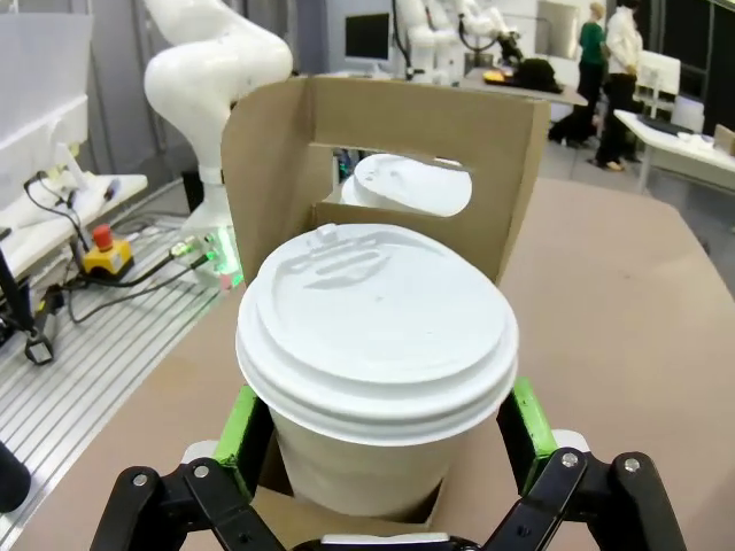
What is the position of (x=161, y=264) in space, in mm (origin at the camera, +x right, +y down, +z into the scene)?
(-351, -35, 655)

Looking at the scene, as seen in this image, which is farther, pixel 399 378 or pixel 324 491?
pixel 324 491

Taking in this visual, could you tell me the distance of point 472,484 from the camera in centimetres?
24.4

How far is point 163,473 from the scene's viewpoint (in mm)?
248

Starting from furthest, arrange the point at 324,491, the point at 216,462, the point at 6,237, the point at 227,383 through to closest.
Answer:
the point at 6,237
the point at 227,383
the point at 324,491
the point at 216,462

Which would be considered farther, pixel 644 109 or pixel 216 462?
pixel 644 109

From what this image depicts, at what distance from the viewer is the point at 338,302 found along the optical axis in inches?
4.35

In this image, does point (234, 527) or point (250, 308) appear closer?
point (234, 527)

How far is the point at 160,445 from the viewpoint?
0.268 metres

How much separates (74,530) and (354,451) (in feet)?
0.848

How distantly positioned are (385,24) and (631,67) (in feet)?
7.823

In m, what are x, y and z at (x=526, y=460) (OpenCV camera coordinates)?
(0.043, 0.048, 0.102)

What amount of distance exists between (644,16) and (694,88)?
124.6 cm

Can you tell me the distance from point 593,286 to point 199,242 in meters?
0.616

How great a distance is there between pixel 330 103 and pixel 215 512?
0.155 m

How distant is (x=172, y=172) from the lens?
3523mm

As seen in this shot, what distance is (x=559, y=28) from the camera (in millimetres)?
4643

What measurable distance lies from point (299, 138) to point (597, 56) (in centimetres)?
461.8

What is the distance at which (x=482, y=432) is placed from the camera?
0.279m

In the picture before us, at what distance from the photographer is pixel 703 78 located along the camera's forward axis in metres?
3.996

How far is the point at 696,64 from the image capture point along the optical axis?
3970 millimetres

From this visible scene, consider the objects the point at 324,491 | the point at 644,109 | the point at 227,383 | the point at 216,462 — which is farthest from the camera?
the point at 644,109

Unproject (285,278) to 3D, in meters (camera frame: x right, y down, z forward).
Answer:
(-0.023, -0.002, 0.118)
